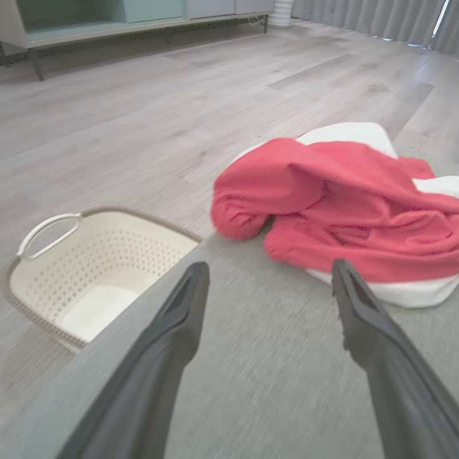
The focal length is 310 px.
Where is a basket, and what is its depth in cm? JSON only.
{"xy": [72, 284], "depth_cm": 57.7}
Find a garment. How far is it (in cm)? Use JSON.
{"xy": [347, 203], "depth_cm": 20.7}
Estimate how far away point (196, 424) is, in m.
0.146
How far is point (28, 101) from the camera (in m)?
1.235
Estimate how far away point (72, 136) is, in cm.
106.4
